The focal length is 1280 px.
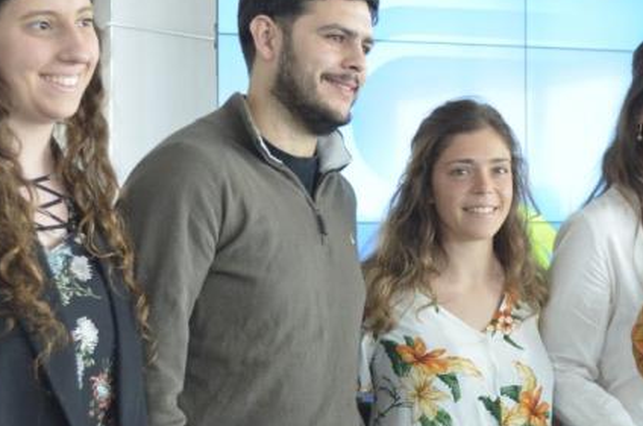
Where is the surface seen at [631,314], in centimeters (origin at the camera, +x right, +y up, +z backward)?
(52, -17, -212)

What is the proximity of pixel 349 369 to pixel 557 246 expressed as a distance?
0.51m

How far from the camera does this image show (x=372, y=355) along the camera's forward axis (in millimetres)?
2100

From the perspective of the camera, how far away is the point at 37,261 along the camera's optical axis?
5.01 ft

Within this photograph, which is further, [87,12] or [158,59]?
[158,59]

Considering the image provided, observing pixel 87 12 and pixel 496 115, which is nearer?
pixel 87 12

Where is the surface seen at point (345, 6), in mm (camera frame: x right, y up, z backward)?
(38, 324, -2025)

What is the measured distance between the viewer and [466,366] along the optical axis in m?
2.05

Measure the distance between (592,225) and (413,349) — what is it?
1.28 feet

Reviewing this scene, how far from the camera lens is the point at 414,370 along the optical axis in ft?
6.73

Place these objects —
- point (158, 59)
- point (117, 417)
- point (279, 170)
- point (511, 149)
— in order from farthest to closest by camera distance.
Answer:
point (158, 59), point (511, 149), point (279, 170), point (117, 417)

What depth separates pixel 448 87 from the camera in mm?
7144

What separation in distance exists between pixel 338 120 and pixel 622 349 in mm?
611

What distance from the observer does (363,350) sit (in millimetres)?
2098

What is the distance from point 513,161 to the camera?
2309mm

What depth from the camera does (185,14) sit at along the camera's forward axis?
7441 millimetres

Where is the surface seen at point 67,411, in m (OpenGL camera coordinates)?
(-0.29, -0.23, -1.51)

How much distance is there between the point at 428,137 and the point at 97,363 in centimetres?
91

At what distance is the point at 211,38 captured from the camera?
7506mm

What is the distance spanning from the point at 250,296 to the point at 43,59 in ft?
1.49

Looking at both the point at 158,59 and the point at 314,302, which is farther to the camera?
the point at 158,59

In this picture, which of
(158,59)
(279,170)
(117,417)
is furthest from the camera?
(158,59)

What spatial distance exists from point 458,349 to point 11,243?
2.70 ft
